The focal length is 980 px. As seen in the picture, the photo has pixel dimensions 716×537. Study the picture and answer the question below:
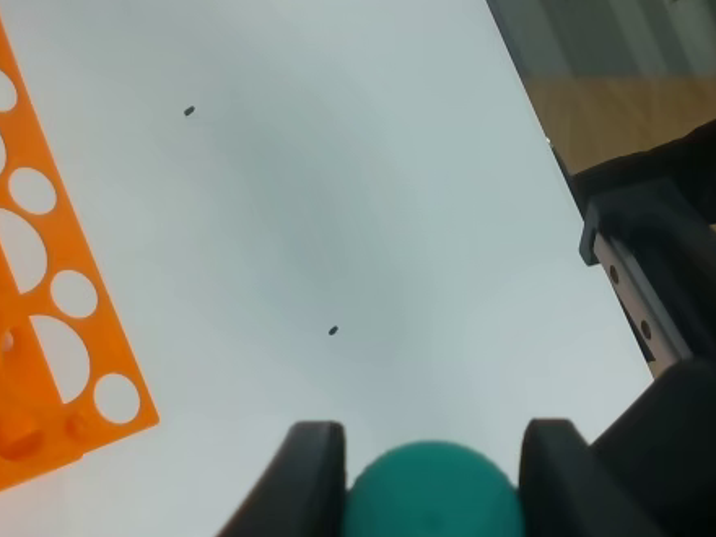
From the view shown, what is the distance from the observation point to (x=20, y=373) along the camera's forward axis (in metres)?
0.306

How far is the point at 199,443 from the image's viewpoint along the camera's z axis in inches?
15.95

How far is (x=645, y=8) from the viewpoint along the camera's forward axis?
3.290 metres

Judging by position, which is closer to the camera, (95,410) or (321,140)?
(95,410)

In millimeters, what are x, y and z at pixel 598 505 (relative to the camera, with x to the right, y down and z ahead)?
(24, 23, 97)

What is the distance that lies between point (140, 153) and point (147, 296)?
68mm

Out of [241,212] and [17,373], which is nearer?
[17,373]

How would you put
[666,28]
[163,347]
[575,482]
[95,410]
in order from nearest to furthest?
1. [575,482]
2. [95,410]
3. [163,347]
4. [666,28]

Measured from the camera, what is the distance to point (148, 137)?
446 millimetres

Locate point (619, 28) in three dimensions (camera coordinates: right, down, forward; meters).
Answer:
(0.815, -0.750, 3.049)

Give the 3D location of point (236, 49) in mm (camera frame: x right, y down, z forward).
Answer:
(-62, -113, 511)

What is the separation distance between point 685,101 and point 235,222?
10.064 feet

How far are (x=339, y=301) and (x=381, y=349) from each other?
34mm

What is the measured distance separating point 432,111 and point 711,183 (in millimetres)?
1005

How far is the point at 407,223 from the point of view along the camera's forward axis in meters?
0.564

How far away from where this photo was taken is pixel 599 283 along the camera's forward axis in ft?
2.320

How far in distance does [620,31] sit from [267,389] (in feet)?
9.374

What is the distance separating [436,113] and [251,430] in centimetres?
28.2

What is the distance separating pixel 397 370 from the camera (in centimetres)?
51.0

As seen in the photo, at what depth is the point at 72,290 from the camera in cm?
33.1

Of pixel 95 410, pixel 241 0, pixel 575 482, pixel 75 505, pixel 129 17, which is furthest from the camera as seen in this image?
pixel 241 0

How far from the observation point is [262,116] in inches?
19.94

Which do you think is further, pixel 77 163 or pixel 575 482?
pixel 77 163
